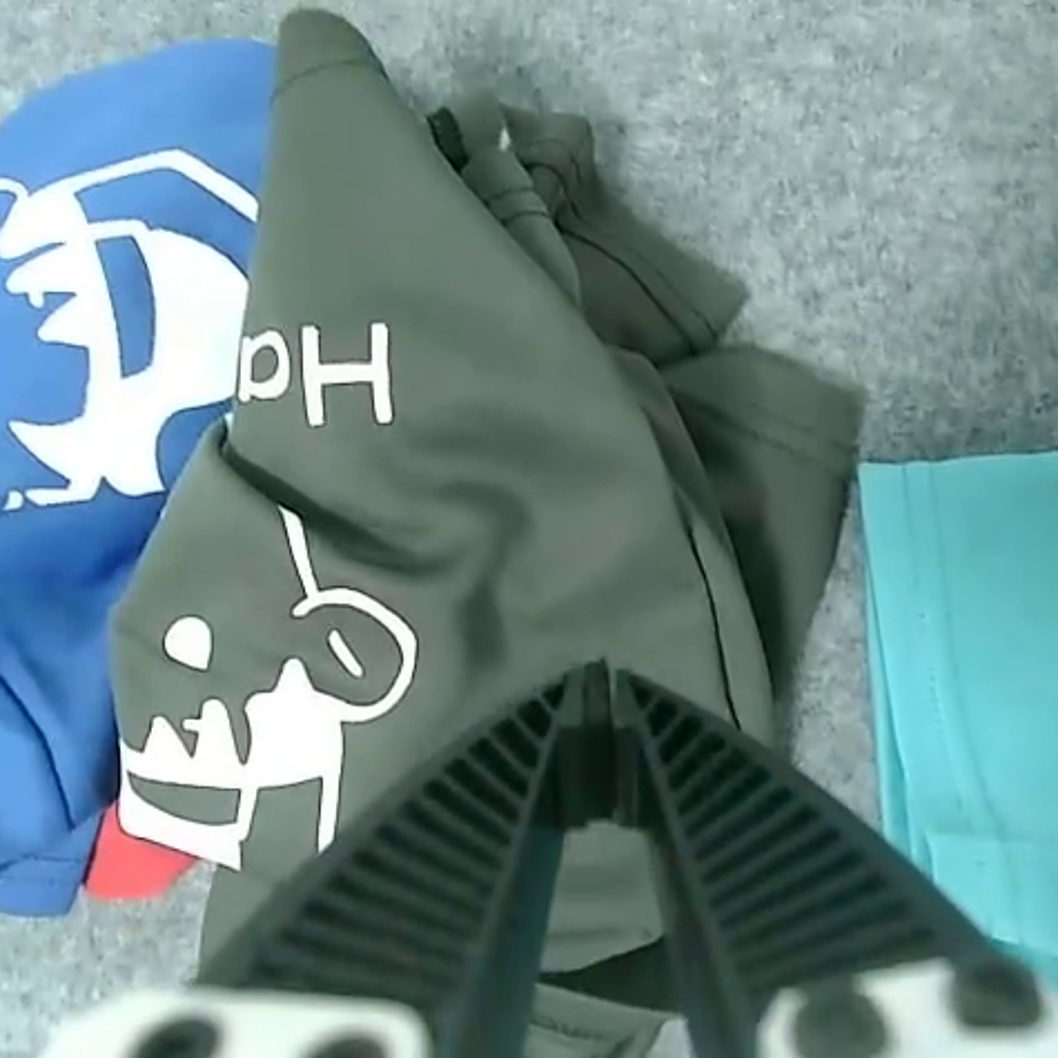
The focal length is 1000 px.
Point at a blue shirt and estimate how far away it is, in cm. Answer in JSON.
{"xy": [67, 390], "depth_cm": 20.5}
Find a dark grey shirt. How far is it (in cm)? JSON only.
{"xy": [471, 549], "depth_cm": 20.3}
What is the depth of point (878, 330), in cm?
25.5
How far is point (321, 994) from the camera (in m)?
0.08
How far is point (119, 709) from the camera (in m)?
0.21
